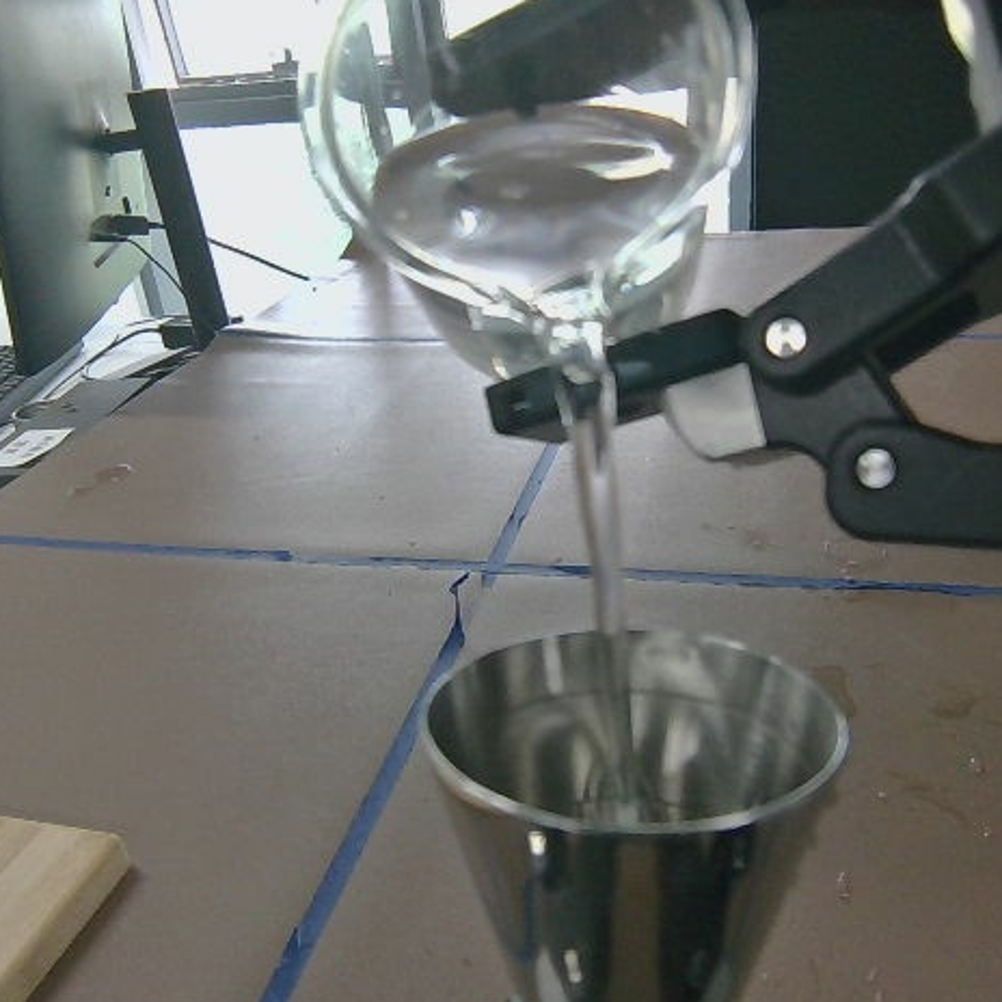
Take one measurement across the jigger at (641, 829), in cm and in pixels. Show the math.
Real size ≈ 5.4 cm
Edge pixels: (456, 829), (810, 829)
Size in pixels = 810 − 456 = 354 px
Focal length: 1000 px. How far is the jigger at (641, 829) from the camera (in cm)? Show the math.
Depth = focal length × real size / size in pixels = 1000 × 5.4 / 354 = 15.3 cm
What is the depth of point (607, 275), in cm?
13.4
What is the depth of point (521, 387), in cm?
14.7
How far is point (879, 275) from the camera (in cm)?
11.9
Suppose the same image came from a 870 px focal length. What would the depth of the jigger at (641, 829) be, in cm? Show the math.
Depth = focal length × real size / size in pixels = 870 × 5.4 / 354 = 13.3 cm
